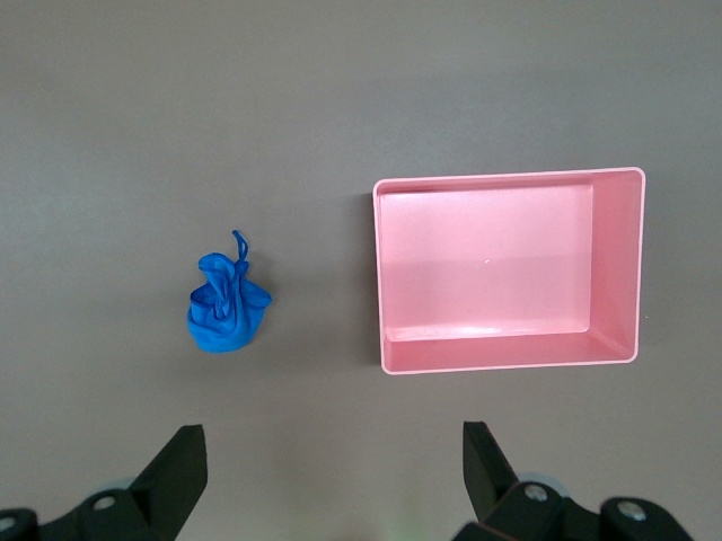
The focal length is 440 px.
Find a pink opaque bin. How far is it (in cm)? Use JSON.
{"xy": [508, 271], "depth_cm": 61.7}
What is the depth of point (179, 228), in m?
0.61
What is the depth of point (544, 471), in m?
0.66
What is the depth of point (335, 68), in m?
0.57
